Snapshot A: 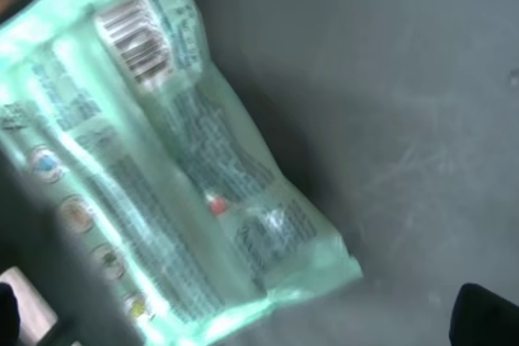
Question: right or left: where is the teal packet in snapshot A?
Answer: Left

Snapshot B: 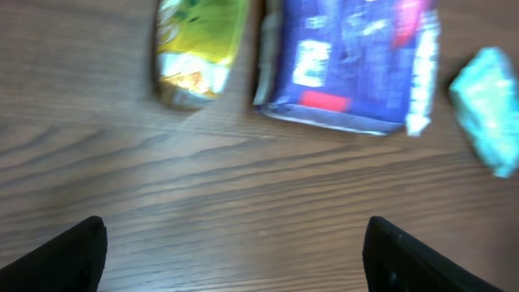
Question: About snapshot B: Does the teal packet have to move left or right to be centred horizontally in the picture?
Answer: Left

